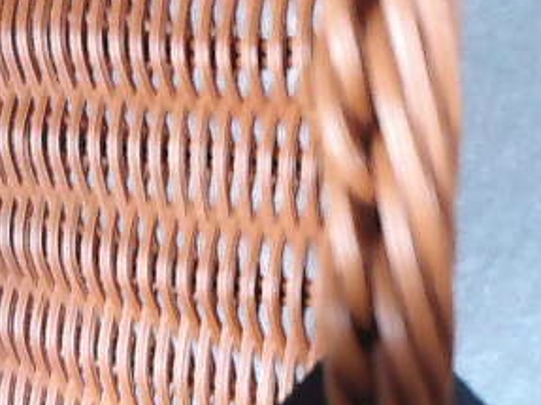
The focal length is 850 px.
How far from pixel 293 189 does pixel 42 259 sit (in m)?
0.08

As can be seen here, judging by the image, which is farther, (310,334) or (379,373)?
(310,334)

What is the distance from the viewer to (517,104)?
366mm

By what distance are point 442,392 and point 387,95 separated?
3.2 cm

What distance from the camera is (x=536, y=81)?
364 millimetres

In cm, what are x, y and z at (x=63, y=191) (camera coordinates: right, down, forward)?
(-5.0, -0.3, 21.9)

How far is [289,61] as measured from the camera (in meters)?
0.17

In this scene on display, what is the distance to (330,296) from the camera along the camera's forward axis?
8.9 centimetres

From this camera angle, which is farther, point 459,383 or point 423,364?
point 459,383

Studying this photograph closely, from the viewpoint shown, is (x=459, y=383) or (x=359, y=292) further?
(x=459, y=383)

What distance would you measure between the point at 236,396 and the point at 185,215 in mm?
41

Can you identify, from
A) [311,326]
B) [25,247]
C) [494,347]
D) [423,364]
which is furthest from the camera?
[494,347]

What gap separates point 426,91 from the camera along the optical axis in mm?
82

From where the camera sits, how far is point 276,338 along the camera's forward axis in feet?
0.59

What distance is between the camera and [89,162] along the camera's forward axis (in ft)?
0.70

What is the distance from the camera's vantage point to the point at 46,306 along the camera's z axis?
0.23 m

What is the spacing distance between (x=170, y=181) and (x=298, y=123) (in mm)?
39

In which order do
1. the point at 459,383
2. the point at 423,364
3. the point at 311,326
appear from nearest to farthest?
the point at 423,364 → the point at 459,383 → the point at 311,326

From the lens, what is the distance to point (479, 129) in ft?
1.22

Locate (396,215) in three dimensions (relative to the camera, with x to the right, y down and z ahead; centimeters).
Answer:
(1.3, 0.1, 8.5)

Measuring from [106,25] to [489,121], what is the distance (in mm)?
214

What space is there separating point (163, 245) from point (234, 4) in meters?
0.06

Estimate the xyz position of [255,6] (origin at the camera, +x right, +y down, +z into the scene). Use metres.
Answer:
(-0.003, -0.040, 0.175)
